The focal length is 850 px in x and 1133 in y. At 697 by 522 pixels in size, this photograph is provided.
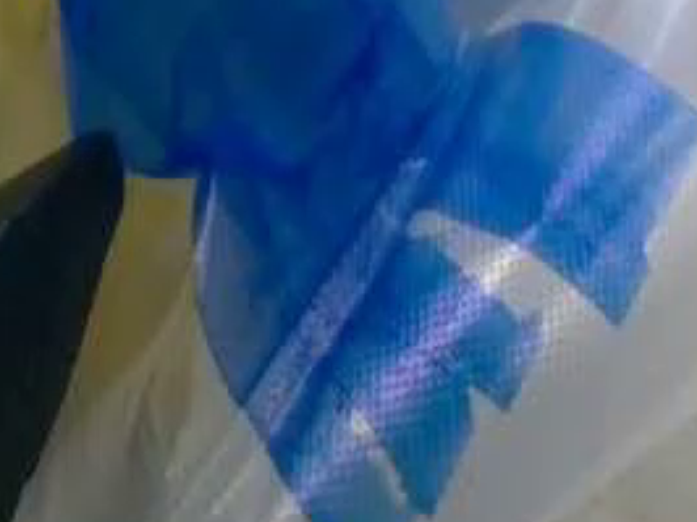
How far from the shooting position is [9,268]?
91mm

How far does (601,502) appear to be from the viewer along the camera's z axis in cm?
20.6

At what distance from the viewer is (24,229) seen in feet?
0.309

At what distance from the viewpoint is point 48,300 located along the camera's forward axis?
100mm
